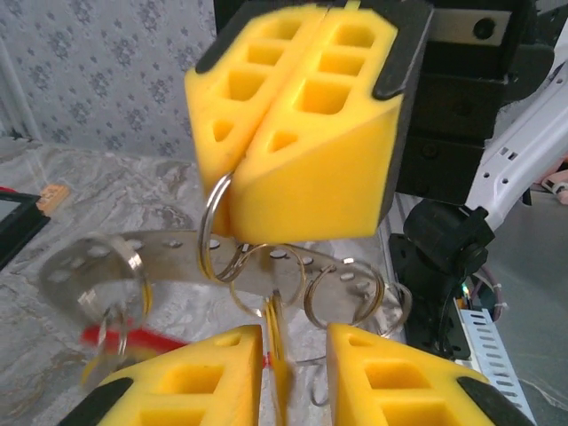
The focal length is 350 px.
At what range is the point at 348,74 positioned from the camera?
0.081 metres

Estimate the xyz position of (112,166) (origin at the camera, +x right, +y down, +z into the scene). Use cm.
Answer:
(-31.8, -8.5, 62.4)

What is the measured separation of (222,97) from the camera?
0.081 metres

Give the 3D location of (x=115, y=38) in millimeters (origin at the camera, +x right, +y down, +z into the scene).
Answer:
(-306, -310, 611)

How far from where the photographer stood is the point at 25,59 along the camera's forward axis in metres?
0.644

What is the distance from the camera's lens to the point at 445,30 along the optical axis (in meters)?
0.109

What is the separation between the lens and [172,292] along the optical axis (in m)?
0.432

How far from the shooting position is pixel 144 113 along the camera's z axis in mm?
696

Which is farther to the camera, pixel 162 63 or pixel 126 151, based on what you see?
pixel 126 151

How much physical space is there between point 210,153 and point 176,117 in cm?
68.8

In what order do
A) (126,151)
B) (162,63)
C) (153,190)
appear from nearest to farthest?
(153,190)
(162,63)
(126,151)

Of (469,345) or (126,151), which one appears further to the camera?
(126,151)

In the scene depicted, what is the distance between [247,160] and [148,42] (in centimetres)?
66.3

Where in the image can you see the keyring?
[211,232]

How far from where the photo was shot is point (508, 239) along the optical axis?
0.569 meters

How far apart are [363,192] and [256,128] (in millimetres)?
26

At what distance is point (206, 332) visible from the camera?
0.395 meters
